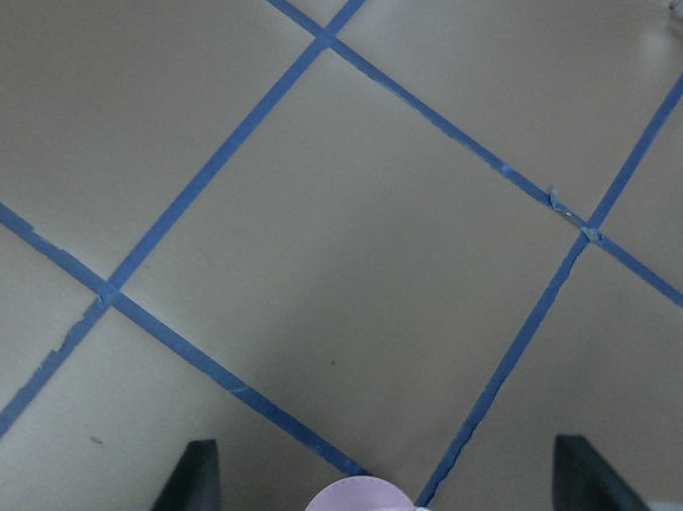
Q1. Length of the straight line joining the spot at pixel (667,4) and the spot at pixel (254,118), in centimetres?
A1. Around 36.8cm.

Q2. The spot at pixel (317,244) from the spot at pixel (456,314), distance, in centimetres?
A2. Around 10.9cm.

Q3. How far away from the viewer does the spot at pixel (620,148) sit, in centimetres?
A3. Around 43.1cm.

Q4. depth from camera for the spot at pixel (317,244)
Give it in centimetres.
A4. Around 37.9cm.

